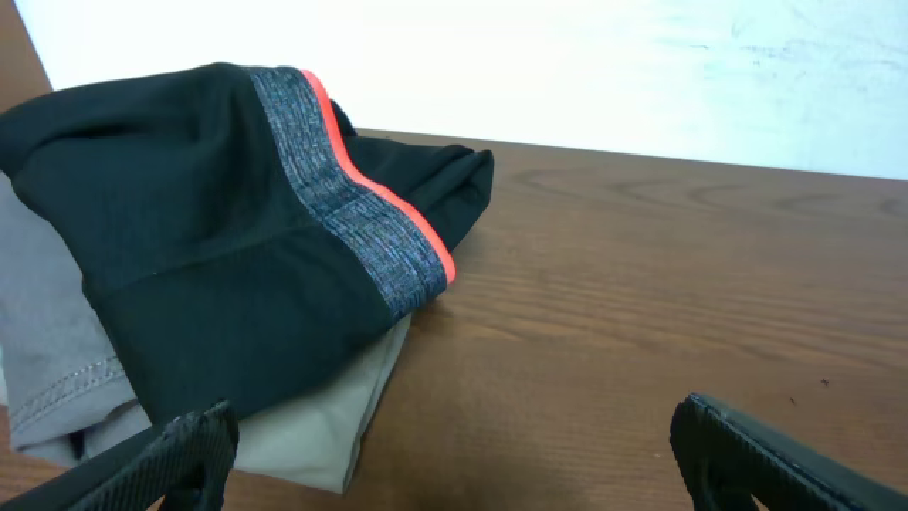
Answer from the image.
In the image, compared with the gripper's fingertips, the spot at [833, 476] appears lower.
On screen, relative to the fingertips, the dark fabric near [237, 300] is higher.
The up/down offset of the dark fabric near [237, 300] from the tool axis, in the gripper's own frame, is 1.1 inches down.
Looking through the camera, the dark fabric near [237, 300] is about 7.6 inches away.
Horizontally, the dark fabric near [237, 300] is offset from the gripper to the left.
